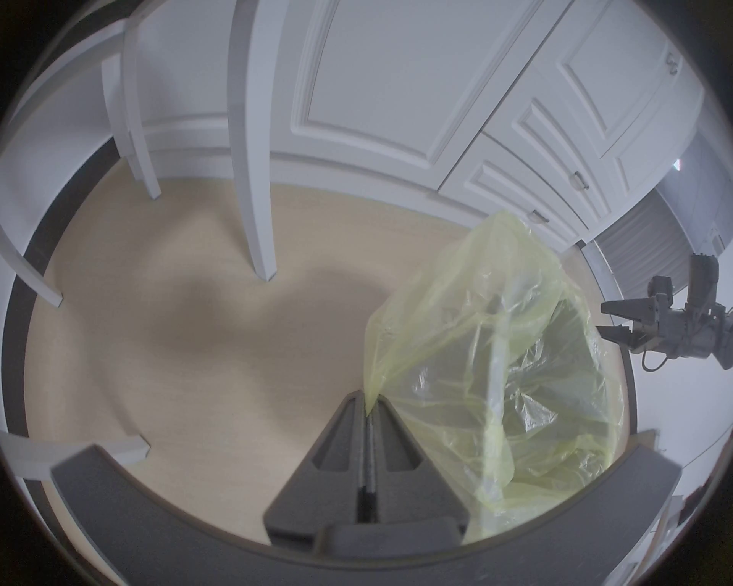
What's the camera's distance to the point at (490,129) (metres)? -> 0.291 metres
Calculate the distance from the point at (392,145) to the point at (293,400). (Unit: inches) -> 18.9 inches
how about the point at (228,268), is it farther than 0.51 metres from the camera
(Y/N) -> N
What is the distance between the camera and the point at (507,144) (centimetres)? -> 31.2 centimetres
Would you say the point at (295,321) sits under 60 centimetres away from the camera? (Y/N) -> Y
